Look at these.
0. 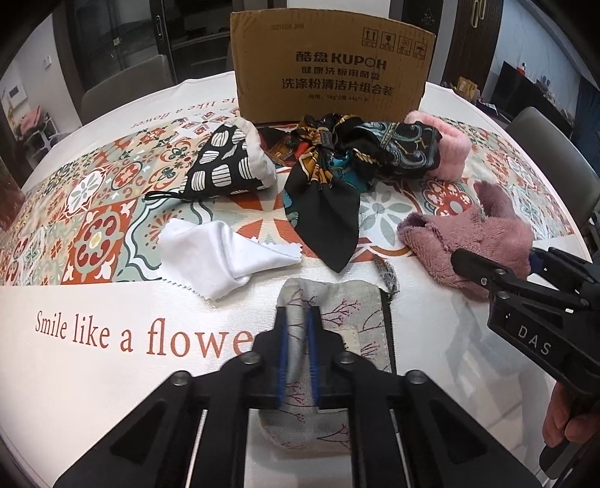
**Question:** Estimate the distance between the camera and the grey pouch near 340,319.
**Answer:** Somewhere near 13.0 cm.

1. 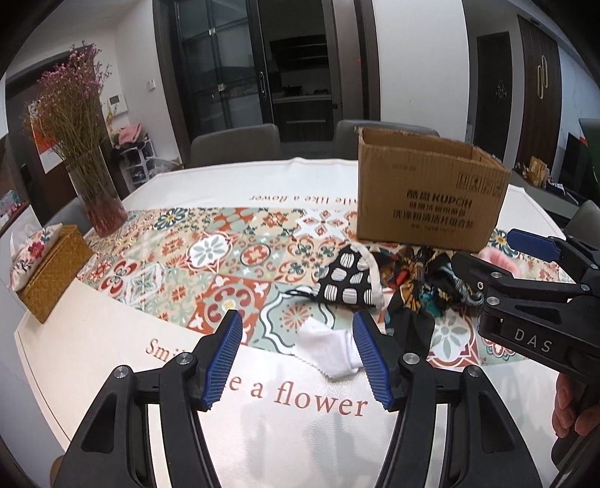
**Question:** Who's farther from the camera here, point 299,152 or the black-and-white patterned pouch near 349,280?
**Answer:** That would be point 299,152.

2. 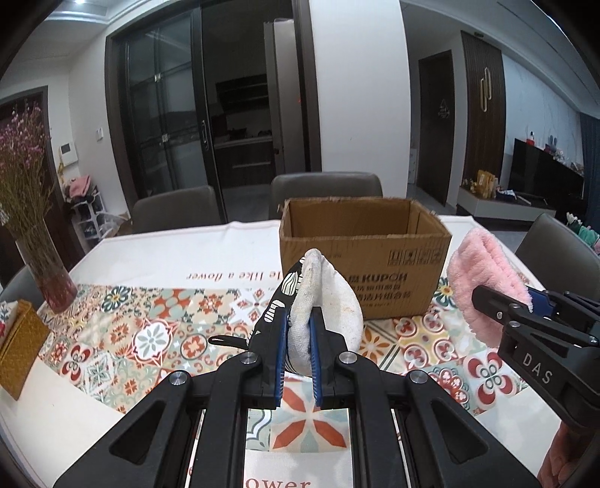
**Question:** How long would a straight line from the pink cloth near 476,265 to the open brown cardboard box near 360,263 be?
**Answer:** Roughly 15.7 cm.

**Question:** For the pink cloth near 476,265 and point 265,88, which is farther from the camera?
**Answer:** Point 265,88 lies farther out.

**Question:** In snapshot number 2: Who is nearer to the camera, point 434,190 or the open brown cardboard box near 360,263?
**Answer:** I'd say the open brown cardboard box near 360,263.

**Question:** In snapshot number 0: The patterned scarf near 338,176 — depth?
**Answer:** Depth: 17.6 cm.

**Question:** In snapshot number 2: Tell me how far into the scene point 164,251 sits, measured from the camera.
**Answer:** Roughly 58.4 cm from the viewpoint.

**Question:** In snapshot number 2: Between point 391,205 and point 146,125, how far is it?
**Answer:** Close to 180.2 cm.

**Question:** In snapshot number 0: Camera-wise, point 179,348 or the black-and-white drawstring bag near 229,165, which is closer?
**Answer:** Closer: point 179,348

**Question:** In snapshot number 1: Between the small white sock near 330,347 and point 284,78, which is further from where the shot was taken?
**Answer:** Point 284,78, by depth.

